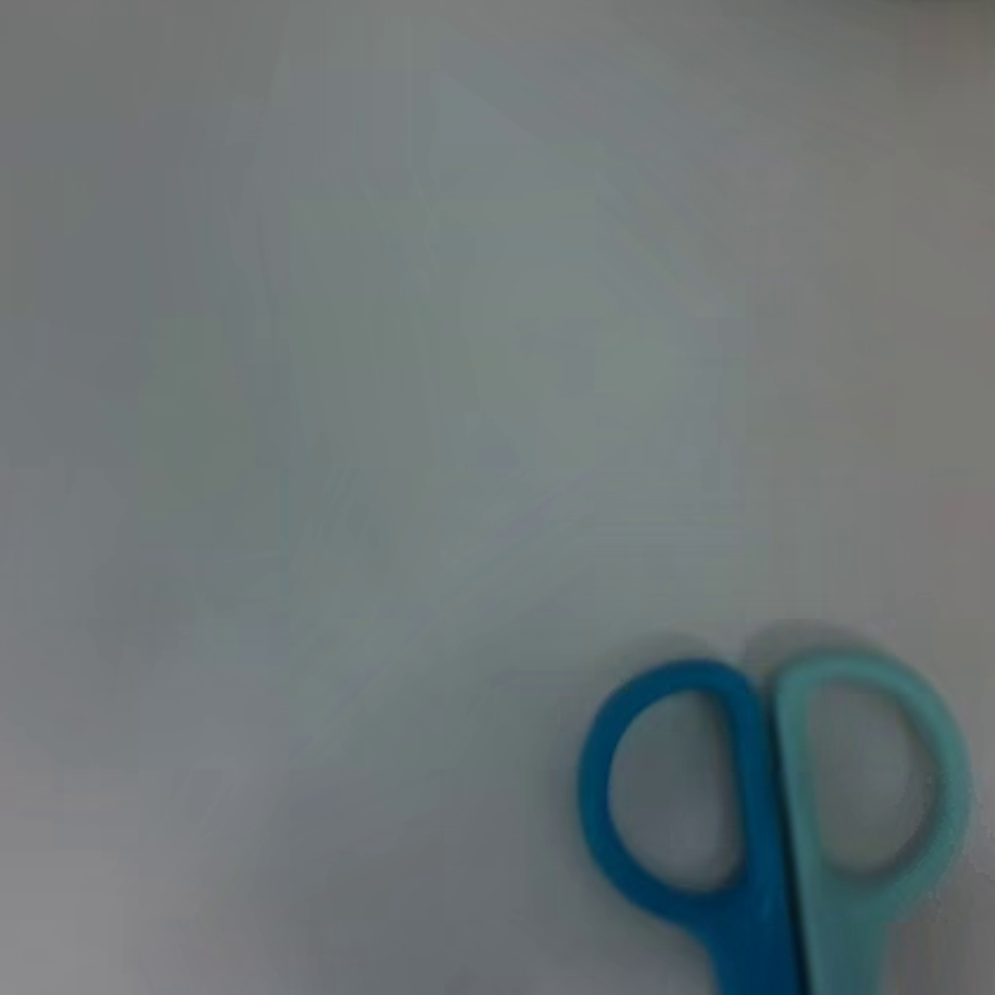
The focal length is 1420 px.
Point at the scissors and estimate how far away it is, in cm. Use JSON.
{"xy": [798, 923], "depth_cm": 19.3}
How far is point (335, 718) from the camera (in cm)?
20.0
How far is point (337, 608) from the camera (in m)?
0.203
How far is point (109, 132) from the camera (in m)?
0.214
